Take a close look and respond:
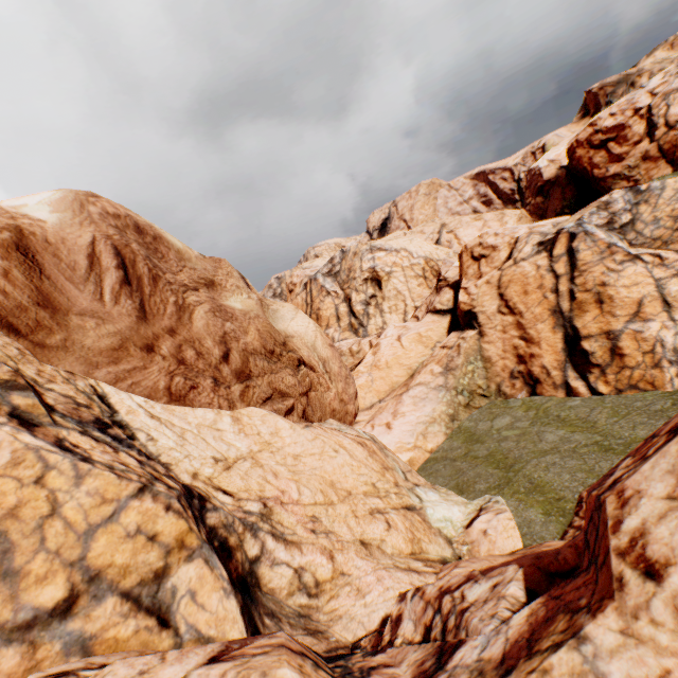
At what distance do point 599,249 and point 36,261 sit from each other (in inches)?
761

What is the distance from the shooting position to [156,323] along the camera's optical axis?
31.8 feet

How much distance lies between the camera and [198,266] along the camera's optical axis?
13602 mm

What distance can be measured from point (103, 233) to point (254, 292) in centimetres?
720

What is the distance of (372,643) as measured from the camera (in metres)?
5.29

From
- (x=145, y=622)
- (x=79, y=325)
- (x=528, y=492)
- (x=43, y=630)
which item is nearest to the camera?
(x=43, y=630)

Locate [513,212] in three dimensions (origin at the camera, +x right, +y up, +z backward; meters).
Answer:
(24.35, 17.69, -47.38)

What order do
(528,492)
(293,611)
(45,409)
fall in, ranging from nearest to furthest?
(45,409)
(293,611)
(528,492)

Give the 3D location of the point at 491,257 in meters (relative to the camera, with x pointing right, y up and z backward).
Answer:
(8.95, 4.77, -19.95)

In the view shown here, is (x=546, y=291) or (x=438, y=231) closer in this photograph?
(x=546, y=291)

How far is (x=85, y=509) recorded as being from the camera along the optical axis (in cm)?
443

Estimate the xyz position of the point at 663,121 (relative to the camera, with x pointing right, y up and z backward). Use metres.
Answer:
(39.33, 26.37, -41.06)

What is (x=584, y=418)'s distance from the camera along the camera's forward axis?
12.3 metres

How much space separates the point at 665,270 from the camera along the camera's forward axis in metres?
12.8

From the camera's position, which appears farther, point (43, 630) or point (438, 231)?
point (438, 231)

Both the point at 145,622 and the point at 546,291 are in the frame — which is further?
the point at 546,291

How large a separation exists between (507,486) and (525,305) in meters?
9.50

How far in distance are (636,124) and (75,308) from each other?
6284cm

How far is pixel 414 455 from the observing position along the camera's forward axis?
1481cm

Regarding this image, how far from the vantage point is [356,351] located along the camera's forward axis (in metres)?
24.2

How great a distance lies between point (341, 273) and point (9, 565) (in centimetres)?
3702

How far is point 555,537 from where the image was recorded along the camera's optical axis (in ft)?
26.5

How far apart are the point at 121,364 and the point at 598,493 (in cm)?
958
